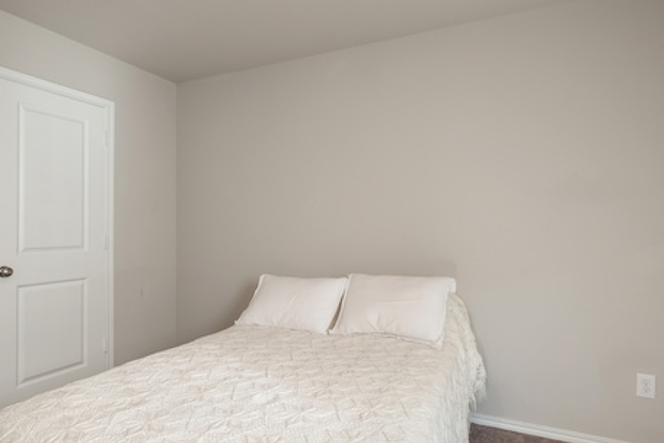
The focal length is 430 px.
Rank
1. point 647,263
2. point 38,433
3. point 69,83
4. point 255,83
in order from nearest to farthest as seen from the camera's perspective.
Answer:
point 38,433 → point 647,263 → point 69,83 → point 255,83

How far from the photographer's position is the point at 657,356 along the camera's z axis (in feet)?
7.11

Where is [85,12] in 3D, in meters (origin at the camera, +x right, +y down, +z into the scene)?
(-1.39, -1.18, 2.40)

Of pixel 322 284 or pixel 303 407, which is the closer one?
pixel 303 407

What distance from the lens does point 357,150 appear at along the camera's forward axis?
9.51 feet

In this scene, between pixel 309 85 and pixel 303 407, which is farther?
pixel 309 85

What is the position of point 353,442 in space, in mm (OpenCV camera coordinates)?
(55, 588, 1136)

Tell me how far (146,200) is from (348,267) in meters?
1.67

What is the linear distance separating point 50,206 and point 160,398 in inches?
71.6

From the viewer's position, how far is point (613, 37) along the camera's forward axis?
2297mm

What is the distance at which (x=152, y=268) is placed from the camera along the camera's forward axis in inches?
131

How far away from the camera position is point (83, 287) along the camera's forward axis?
111 inches

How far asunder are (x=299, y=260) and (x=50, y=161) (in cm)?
171

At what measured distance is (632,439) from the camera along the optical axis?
7.23ft

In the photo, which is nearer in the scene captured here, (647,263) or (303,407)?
(303,407)

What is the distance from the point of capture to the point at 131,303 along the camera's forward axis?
315cm

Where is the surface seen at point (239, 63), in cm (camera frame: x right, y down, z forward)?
(-68, -116, 316)

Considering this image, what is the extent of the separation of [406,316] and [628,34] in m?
1.83

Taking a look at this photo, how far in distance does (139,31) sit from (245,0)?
31.3 inches

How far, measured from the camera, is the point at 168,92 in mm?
3503

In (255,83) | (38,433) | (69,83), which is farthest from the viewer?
(255,83)

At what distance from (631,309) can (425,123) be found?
1.49 m

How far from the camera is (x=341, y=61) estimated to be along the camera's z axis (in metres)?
2.96
